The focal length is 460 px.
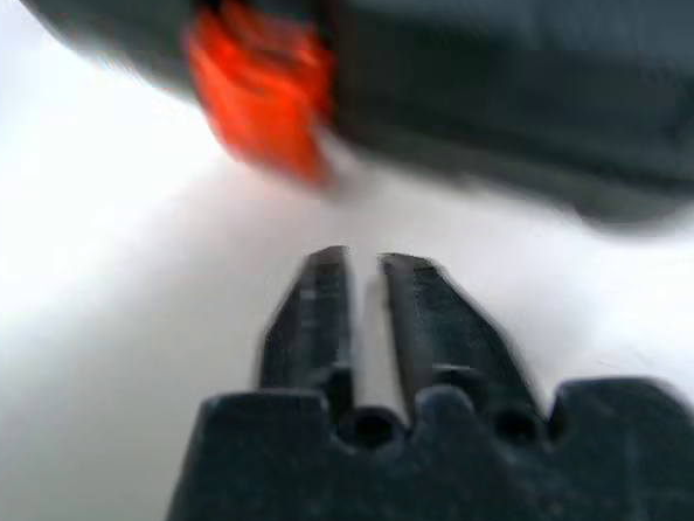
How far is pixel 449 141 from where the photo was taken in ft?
0.377

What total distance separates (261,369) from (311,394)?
0.51 inches

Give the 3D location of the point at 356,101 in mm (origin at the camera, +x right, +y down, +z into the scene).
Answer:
(2, -37, 108)

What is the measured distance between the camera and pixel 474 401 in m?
0.068

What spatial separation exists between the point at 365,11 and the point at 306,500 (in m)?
0.088

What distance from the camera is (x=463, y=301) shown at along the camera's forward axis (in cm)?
8.5

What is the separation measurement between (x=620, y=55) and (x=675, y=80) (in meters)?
0.012

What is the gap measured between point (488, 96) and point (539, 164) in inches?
0.97

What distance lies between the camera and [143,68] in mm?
146

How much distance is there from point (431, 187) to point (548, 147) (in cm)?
3.4

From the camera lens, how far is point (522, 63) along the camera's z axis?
0.307 feet

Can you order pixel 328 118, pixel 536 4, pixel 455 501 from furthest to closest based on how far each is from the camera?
pixel 328 118 → pixel 536 4 → pixel 455 501

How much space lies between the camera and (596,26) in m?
0.084

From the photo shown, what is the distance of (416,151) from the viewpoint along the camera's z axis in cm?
12.0

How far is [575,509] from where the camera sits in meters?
0.048

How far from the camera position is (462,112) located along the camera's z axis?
105mm

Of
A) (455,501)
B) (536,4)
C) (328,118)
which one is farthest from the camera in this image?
(328,118)

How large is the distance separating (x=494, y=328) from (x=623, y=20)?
2.37 inches

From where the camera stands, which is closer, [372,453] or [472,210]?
[372,453]

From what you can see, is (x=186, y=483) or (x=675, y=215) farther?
(x=675, y=215)

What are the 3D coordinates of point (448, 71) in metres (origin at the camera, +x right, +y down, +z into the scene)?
(0.022, -0.040, 0.099)

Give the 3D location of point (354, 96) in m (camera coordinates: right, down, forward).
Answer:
(0.002, -0.038, 0.107)

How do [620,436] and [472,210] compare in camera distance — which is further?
[472,210]
